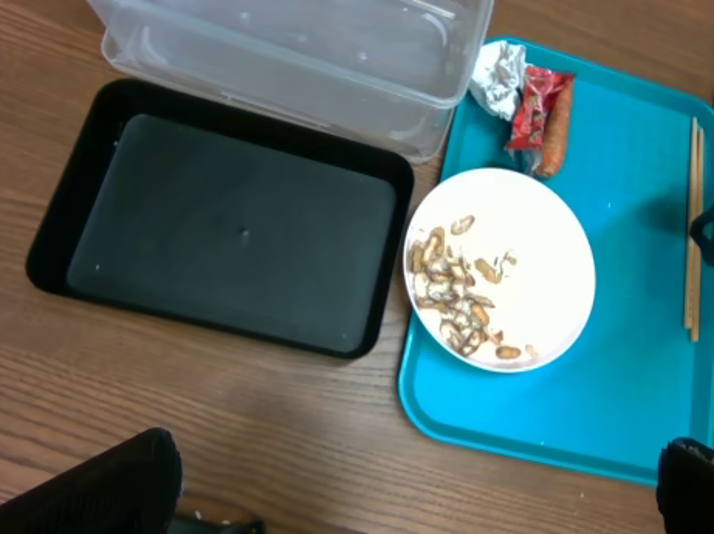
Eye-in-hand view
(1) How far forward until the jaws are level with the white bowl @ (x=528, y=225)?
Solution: ~15.0 in
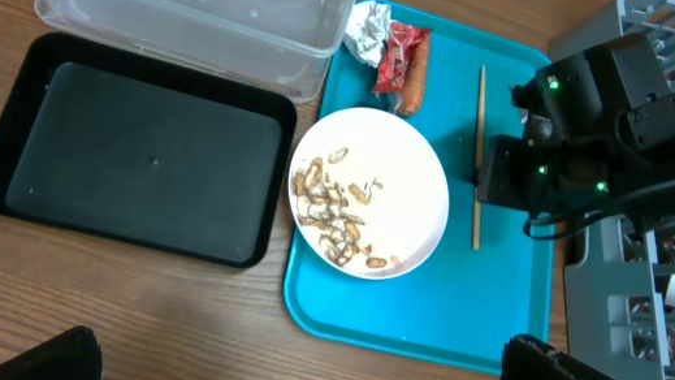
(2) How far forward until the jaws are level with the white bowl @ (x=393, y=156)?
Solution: ~14.9 in
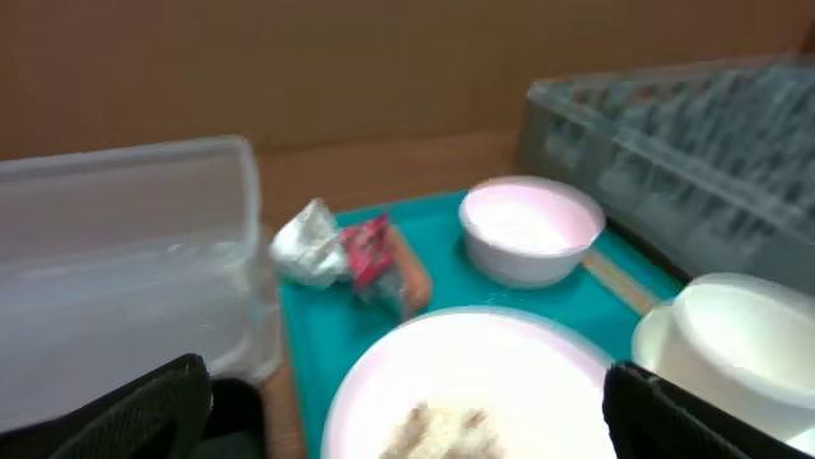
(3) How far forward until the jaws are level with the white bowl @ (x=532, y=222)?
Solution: ~11.7 in
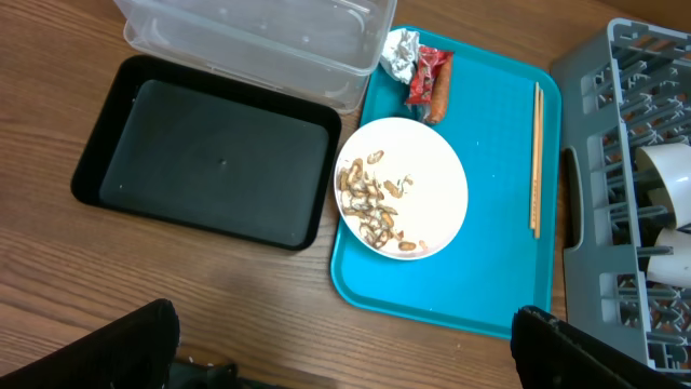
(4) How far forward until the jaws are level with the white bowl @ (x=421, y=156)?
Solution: ~15.0 in
